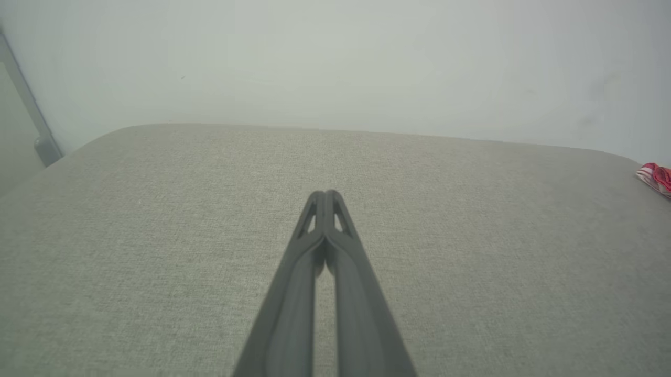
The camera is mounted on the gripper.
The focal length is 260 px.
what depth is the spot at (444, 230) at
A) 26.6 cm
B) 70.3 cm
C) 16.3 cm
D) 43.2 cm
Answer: A
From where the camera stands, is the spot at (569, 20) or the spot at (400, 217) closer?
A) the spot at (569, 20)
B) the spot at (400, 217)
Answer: B
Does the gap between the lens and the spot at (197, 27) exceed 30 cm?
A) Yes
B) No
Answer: A
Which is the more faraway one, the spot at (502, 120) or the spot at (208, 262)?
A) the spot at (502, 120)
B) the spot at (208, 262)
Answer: A
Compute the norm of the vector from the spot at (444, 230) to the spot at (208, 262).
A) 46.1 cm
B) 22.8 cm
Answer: B
